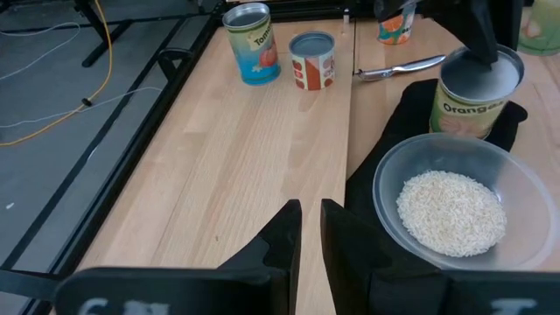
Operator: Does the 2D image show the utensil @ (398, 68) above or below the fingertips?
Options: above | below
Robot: above
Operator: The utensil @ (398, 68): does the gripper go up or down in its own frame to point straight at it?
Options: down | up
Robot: up
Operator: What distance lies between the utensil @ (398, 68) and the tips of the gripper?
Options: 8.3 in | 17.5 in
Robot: 17.5 in
